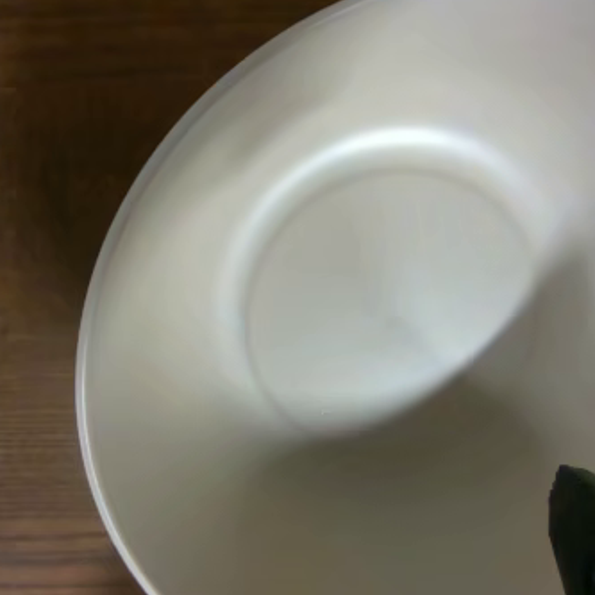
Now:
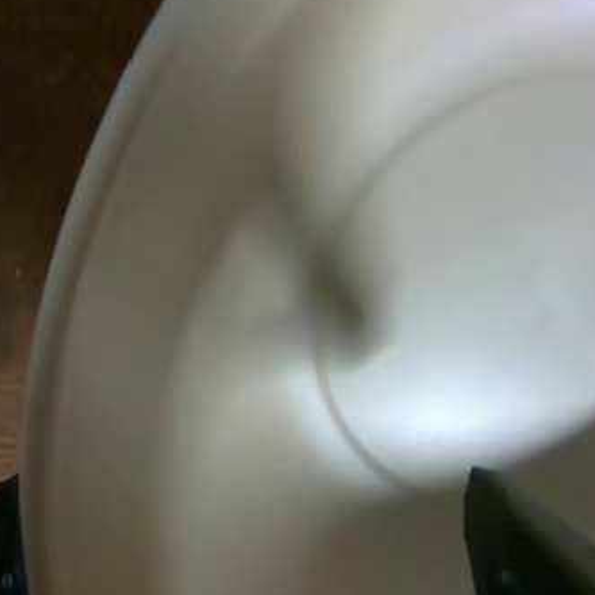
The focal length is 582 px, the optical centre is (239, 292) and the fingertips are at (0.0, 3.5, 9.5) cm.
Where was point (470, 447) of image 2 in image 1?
[351, 408]
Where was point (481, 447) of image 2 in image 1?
[360, 408]
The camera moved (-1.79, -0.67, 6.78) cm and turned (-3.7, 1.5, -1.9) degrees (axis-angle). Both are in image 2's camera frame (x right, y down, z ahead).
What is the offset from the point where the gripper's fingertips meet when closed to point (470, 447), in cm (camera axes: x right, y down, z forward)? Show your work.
In image 1: (351, 408)
Lens distortion: small
Without the rotation = (351, 408) rotated by (3.7, -1.5, 1.9) degrees = (331, 372)
Shift in x = 331 - 470 = -139 px
Pixels from centre = 331 - 239 = 92 px
Depth = (focal length * move right - pixels from centre * move ahead) / shift = (582 * (-1.79) - 92 * 6.78) / (-139) = (-1041.78 - 623.76) / (-139) = -1665.54 / (-139) = 12.0 cm
Right of the camera = (x - centre x) * depth / focal length = (470 - 239) * 12.0 / 582 = 4.8 cm
Down from the camera = (y - centre y) * depth / focal length = (447 - 292) * 12.0 / 582 = 3.2 cm
From the fingertips = (right, down, depth) - fingertips = (4.8, 3.2, 12.0) - (0.0, 3.5, 9.5) = (4.8, -0.3, 2.5) cm
Between the fingers? no
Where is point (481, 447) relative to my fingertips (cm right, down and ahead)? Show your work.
In image 1: (360, 408)
Lens distortion: small
Without the rotation = (360, 408) rotated by (3.7, -1.5, 1.9) degrees = (340, 373)
Shift in x = 340 - 481 = -141 px
Pixels from centre = 340 - 239 = 101 px
Depth = (focal length * move right - pixels from centre * move ahead) / shift = (582 * (-1.79) - 101 * 6.78) / (-141) = (-1041.78 - 684.78) / (-141) = -1726.56 / (-141) = 12.2 cm
Right of the camera = (x - centre x) * depth / focal length = (481 - 239) * 12.2 / 582 = 5.1 cm
Down from the camera = (y - centre y) * depth / focal length = (447 - 292) * 12.2 / 582 = 3.2 cm
From the fingertips = (right, down, depth) - fingertips = (5.1, 3.2, 12.2) - (0.0, 3.5, 9.5) = (5.1, -0.3, 2.7) cm
Between the fingers? no
